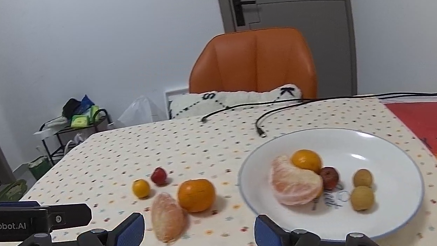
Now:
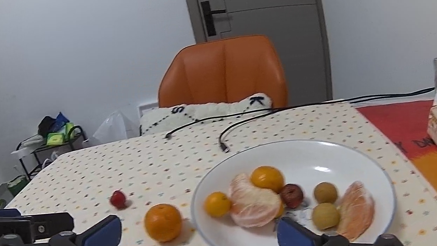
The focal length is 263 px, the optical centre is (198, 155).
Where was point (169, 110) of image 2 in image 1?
[200, 96]
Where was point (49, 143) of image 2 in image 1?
[73, 124]
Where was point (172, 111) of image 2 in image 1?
[203, 97]
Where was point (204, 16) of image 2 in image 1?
[233, 6]
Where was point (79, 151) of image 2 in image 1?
[112, 131]
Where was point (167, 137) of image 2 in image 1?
[202, 121]
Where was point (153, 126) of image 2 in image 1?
[183, 110]
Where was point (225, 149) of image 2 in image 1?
[261, 134]
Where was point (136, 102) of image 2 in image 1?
[162, 89]
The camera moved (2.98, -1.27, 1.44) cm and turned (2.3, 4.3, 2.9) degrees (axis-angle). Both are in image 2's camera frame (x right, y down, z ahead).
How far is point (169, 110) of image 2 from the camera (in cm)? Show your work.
Match in image 1: (200, 96)
Lens distortion: small
Without the rotation = (200, 96) rotated by (-2.3, -4.3, -2.9) degrees = (178, 107)
Disparity in x = 178 − 169 = 9 px, too small to triangulate
Depth by eye ≈ 90.2 cm
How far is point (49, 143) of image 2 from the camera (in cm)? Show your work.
Match in image 1: (73, 124)
Lens distortion: too large to triangulate
Depth by eye ≈ 173.2 cm
